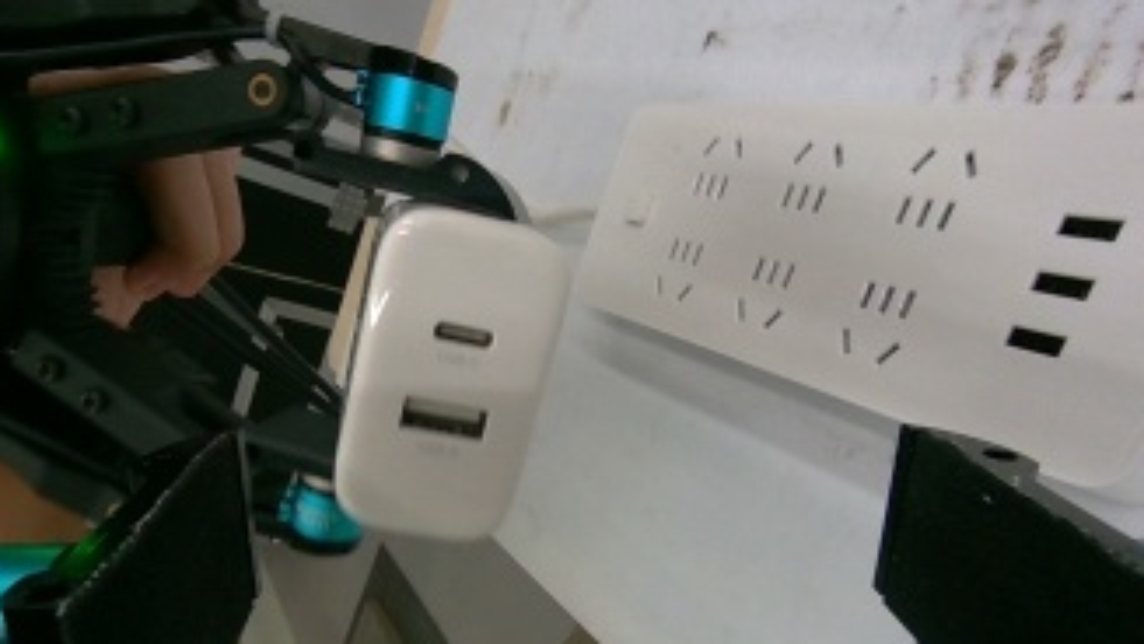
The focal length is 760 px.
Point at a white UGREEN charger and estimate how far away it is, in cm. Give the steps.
Pixel: (467, 278)
Opposite edges: (411, 533), (483, 219)
Apparent size = sqrt((483 - 411)**2 + (533 - 219)**2) = 322 px
Actual size ~ 4.7 cm
Distance from the camera = focal length * actual size / apparent size = 760 * 4.7 / 322 = 11.1 cm
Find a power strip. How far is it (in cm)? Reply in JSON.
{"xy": [953, 260], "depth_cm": 20.1}
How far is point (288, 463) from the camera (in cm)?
13.9
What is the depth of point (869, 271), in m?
0.220
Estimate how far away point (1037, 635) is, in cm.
7.4
